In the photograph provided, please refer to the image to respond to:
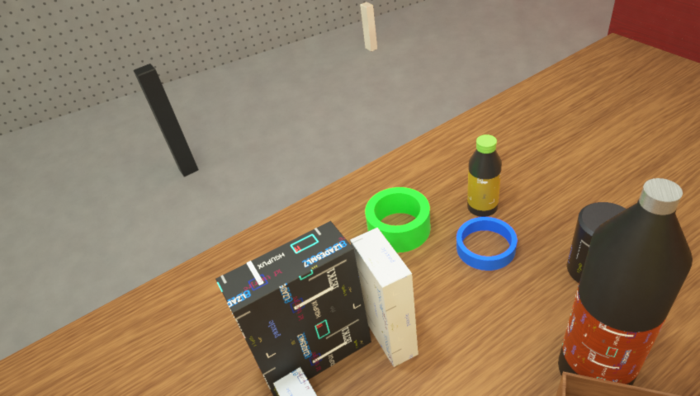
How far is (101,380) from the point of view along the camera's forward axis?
29.30 inches

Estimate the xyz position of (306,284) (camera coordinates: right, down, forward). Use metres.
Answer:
(-0.049, 0.098, 0.589)

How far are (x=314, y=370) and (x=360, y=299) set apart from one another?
125mm

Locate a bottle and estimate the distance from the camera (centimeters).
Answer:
[627,287], 48.7 centimeters

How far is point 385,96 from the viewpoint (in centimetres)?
248.3

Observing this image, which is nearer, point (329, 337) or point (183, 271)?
point (329, 337)

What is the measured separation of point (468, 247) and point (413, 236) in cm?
9.1

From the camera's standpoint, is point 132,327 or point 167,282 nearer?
point 132,327

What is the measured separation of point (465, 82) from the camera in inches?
97.92

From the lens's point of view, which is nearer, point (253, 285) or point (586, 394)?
point (253, 285)

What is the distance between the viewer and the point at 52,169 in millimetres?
2402

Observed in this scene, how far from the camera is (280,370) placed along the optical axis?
2.156 feet

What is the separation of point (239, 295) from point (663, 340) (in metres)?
0.546

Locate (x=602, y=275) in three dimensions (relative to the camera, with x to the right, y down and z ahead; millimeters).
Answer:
(244, 75, 504)

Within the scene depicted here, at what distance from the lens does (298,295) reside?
593mm

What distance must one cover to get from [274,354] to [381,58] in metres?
2.338

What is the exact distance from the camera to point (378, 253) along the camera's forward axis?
2.021 feet

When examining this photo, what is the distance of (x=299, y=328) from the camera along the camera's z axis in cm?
62.8
